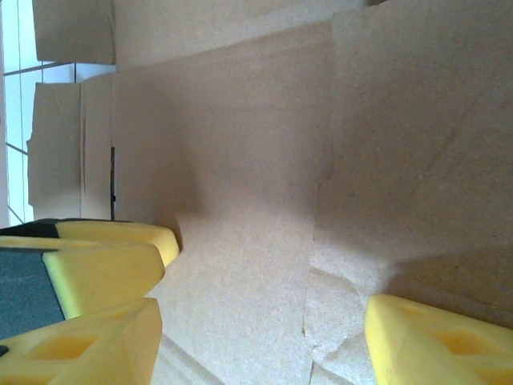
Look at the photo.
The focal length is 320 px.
To point right at the cardboard at (74, 28), I need to shift 6.0 inches left and 3.2 inches up.
The fingertips would draw level with the cardboard at (74, 28) after a forward move of 8.8 inches.
